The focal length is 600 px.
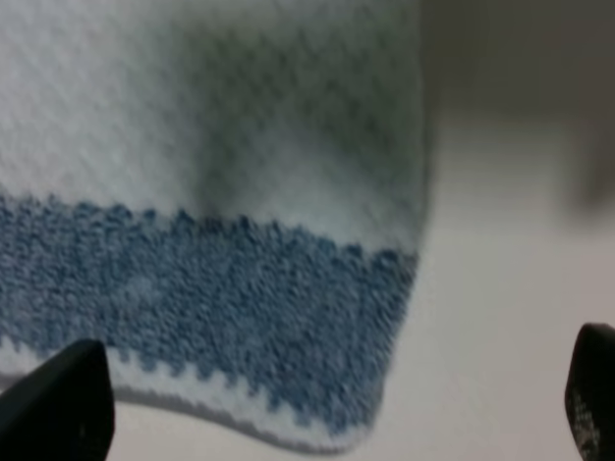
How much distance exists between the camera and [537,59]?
156 millimetres

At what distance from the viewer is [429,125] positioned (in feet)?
0.539

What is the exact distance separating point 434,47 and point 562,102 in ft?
0.121

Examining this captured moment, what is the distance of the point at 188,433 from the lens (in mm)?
216

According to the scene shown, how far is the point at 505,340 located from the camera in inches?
7.39

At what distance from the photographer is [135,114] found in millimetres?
172

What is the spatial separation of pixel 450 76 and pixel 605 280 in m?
0.076

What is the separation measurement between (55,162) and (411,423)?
5.58 inches

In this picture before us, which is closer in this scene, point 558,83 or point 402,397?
point 558,83

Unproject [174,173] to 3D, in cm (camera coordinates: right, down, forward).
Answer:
(-3.9, -1.7, 17.7)

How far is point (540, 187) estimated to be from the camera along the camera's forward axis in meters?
0.168

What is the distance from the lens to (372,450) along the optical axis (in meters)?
0.208

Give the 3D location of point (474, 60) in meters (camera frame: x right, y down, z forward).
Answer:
(0.043, -0.045, 0.157)

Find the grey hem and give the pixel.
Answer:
[242,421]

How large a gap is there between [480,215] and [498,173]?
13 mm

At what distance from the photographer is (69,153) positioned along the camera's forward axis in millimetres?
181
